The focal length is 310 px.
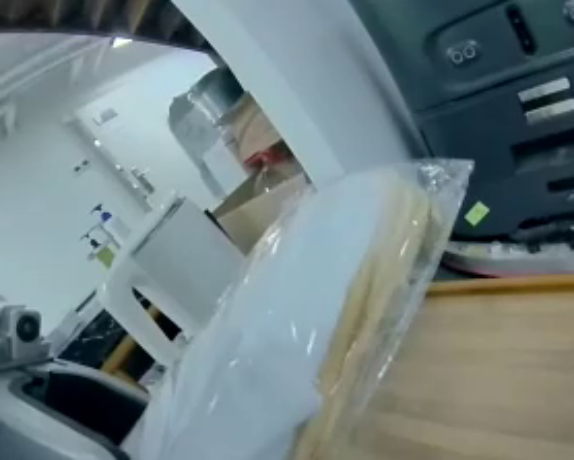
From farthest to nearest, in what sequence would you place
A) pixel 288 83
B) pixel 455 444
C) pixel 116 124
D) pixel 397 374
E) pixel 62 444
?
pixel 116 124
pixel 288 83
pixel 397 374
pixel 455 444
pixel 62 444

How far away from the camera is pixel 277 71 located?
65.8cm

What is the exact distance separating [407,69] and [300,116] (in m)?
0.25

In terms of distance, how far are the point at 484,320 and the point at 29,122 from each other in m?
3.82

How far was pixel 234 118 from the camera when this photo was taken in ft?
4.59

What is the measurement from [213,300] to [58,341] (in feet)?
1.30

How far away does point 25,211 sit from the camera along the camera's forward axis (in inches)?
95.49

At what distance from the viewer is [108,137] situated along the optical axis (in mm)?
3111

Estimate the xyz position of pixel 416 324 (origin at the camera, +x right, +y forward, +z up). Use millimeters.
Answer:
(145, 330, -97)

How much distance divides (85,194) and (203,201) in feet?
4.20

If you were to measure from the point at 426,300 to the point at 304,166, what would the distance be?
0.50 m

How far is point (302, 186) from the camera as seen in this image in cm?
81.9

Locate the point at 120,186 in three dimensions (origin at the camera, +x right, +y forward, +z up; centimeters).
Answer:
(-169.4, 306.4, 52.8)

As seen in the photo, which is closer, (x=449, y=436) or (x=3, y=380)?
(x=3, y=380)

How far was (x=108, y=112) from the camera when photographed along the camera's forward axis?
10.389 feet

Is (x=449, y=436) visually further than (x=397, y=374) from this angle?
No

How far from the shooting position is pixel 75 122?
2923mm

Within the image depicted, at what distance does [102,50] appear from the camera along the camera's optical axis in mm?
2954

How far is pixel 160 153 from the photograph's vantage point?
134.08 inches

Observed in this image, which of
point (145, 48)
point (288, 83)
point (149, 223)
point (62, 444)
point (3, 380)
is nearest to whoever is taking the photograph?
point (62, 444)

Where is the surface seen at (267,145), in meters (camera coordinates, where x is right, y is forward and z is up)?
(-0.074, 1.318, 0.347)

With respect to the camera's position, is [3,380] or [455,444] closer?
[3,380]

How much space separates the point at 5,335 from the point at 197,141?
200.3 centimetres
